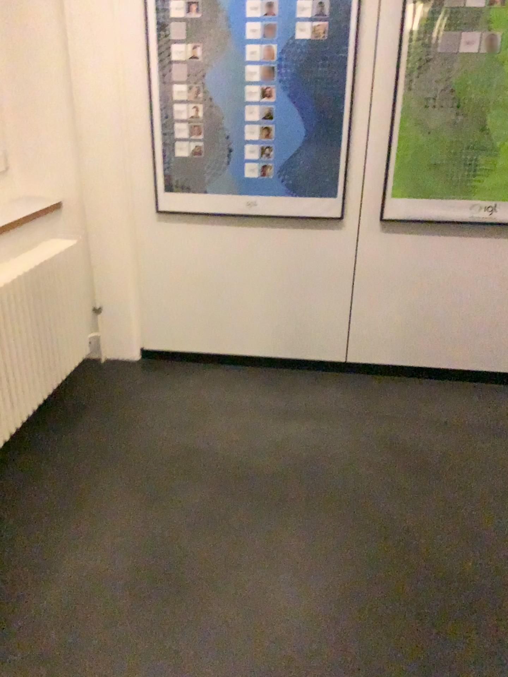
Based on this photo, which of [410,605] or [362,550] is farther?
[362,550]

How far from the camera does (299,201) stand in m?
2.70

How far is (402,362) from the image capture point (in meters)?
3.00

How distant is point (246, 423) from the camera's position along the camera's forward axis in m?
2.56

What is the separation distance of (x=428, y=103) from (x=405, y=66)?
0.62 feet

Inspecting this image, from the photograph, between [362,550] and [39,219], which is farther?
[39,219]

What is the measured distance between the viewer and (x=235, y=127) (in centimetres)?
260

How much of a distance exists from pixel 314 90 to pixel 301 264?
0.82 meters

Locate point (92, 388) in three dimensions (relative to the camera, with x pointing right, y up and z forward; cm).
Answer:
(-80, -29, 282)

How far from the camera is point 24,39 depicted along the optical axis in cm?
253

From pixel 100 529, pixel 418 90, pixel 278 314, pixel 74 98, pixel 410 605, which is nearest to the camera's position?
pixel 410 605

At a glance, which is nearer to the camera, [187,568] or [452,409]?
[187,568]

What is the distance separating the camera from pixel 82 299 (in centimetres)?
283

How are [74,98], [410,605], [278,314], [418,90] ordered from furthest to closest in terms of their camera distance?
1. [278,314]
2. [74,98]
3. [418,90]
4. [410,605]

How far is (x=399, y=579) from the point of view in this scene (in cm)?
176

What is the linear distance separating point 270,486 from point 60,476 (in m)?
0.81

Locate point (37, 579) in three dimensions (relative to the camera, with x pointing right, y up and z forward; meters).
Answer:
(-0.67, -0.77, 1.74)

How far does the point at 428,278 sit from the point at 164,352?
1.46 meters

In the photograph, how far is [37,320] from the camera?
2328 millimetres

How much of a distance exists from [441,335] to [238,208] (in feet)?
4.03

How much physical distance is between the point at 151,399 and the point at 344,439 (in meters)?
0.95

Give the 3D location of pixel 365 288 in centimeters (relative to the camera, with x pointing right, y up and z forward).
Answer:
(57, 22, 286)

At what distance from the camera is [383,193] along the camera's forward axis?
2.67m
